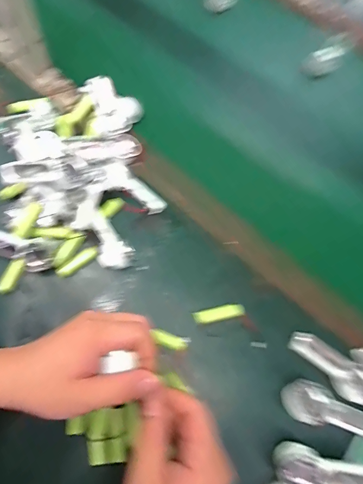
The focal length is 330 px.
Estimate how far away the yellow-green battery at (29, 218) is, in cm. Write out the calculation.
Edge pixels: (36, 202), (17, 236)
True size ≈ 5.0 cm
Apparent size = √((36 - 17)² + (236 - 202)²) = 39 px
Distance = focal length · true size / apparent size = 330 · 5.0 / 39 = 42.3 cm
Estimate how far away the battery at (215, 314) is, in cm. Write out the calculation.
Edge pixels: (194, 319), (244, 308)
True size ≈ 6.5 cm
Apparent size = √((244 - 194)² + (319 - 308)²) = 51 px
Distance = focal length · true size / apparent size = 330 · 6.5 / 51 = 42.1 cm
